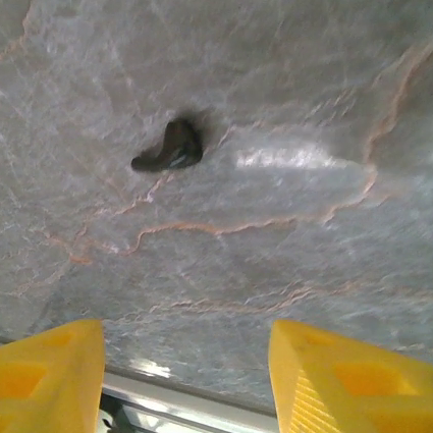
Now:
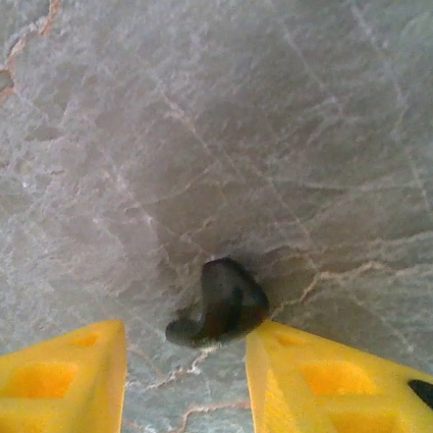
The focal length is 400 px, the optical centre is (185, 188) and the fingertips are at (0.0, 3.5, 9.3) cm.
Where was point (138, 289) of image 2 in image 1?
[117, 135]
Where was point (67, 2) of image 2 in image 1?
out of view
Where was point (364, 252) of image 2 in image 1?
[256, 113]
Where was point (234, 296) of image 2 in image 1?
[183, 146]
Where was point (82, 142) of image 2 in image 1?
[92, 21]
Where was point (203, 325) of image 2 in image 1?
[158, 162]
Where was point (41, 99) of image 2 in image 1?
out of view
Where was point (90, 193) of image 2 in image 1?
[93, 59]
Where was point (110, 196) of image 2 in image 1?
[106, 62]
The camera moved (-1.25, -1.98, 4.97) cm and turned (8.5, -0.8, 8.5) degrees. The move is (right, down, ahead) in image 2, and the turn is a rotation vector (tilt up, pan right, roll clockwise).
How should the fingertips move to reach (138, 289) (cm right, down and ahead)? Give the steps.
In image 1: (117, 135)
Lens distortion: small
Without the rotation = (117, 135) rotated by (-8.5, 0.8, -8.5) degrees = (121, 205)
Shift in y = 205 - 289 = -84 px
Pixels from centre = 205 - 188 = 17 px
Depth = (focal length * move down - pixels from centre * move ahead) / shift = (400 * (-1.98) - 17 * 4.97) / (-84) = (-792 - 84.49) / (-84) = -876.49 / (-84) = 10.4 cm
Right of the camera = (x - centre x) * depth / focal length = (138 - 185) * 10.4 / 400 = -1.2 cm
Down from the camera = (y - centre y) * depth / focal length = (289 - 188) * 10.4 / 400 = 2.6 cm
Offset = (right, down, depth) - fingertips = (-1.2, 2.6, 10.4) - (0.0, 3.5, 9.3) = (-1.2, -0.9, 1.1) cm
Between the fingers? maybe
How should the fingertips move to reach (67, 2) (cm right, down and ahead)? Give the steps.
In image 1: out of view, so can't triangulate
Depth by eye ~ 7.3 cm
Right of the camera = (x - centre x) * depth / focal length = (67 - 185) * 7.3 / 400 = -2.2 cm
Down from the camera = (y - centre y) * depth / focal length = (2 - 188) * 7.3 / 400 = -3.4 cm
Offset = (right, down, depth) - fingertips = (-2.2, -3.4, 7.3) - (0.0, 3.5, 9.3) = (-2.2, -6.9, -2.0) cm
Between the fingers? no
